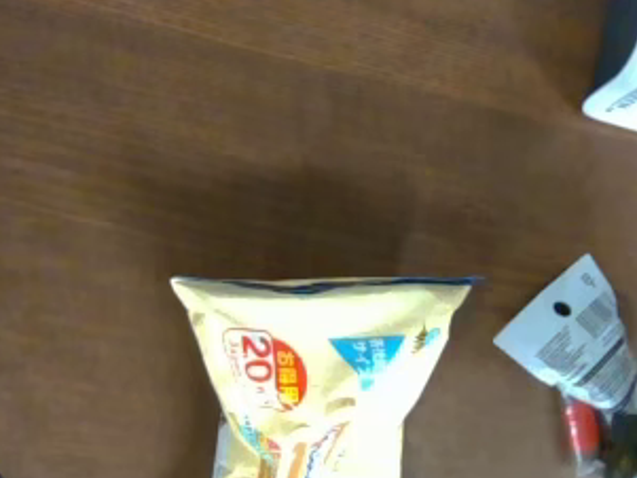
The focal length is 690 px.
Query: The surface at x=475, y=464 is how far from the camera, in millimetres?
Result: 361
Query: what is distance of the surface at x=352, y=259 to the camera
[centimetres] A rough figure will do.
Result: 35
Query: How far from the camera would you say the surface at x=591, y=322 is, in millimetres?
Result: 351
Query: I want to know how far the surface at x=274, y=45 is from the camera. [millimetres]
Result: 352
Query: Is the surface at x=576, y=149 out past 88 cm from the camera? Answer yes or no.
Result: No
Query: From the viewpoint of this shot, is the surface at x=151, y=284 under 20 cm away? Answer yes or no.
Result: No
